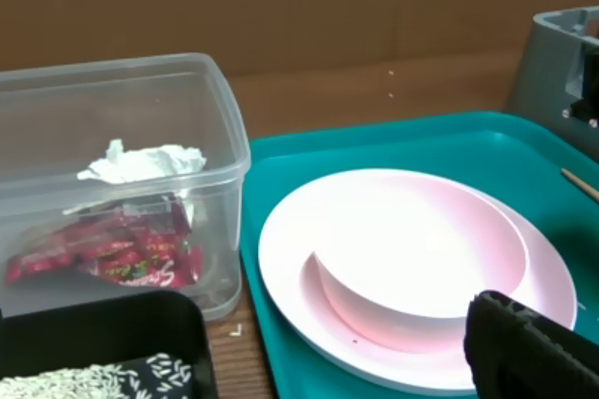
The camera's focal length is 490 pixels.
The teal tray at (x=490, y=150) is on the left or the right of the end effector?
Confirmed: right.

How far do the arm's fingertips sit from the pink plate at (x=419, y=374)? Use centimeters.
20.0 centimeters in a straight line.

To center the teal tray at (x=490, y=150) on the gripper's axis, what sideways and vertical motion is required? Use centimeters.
It's 23.4 centimeters to the right and 13.6 centimeters down in the gripper's frame.

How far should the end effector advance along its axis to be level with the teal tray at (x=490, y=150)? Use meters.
0.327 meters along the approach axis.

